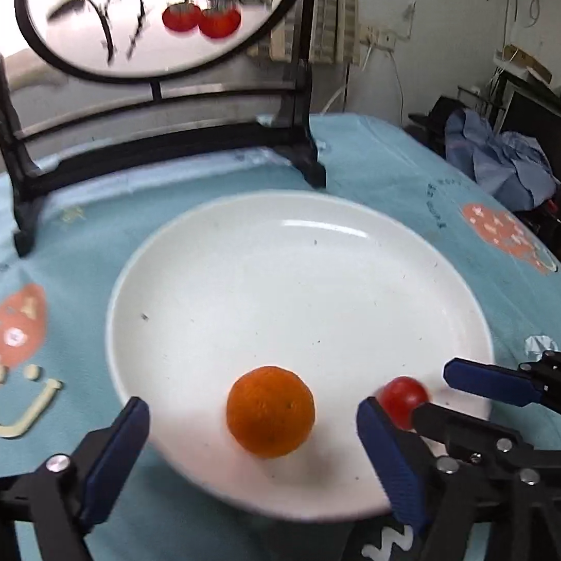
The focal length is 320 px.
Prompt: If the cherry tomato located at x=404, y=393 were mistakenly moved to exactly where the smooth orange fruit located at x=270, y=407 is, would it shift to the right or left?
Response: Left.

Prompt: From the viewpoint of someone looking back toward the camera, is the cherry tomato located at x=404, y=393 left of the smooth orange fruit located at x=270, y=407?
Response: Yes.

